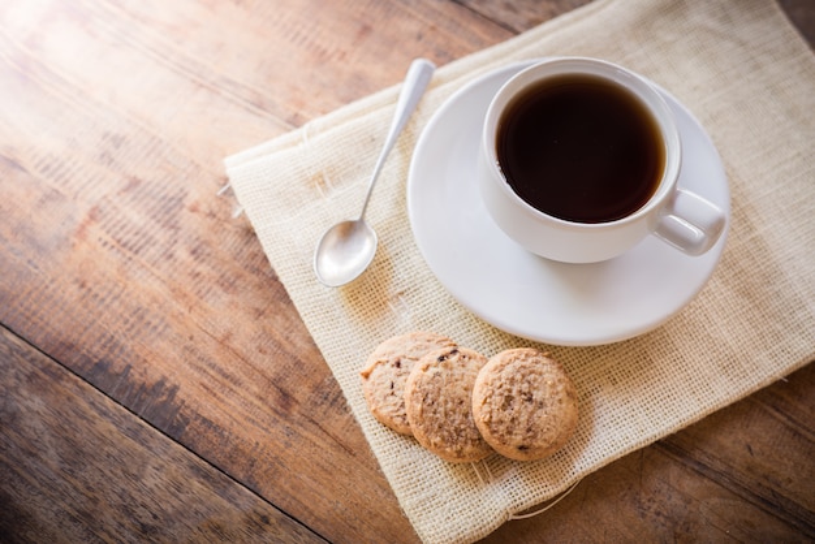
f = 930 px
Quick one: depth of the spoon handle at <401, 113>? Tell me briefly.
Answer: I'd say 47.3 cm.
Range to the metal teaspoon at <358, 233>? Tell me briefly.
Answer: Depth: 46.0 cm.
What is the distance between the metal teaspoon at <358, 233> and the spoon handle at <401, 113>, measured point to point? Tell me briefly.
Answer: Around 6.6 cm, point to point.
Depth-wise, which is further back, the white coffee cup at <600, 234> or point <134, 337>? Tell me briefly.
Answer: Point <134, 337> is further.
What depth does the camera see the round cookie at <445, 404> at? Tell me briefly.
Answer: Somewhere near 41.9 cm.
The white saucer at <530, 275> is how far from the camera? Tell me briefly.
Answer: 42.2 cm from the camera.
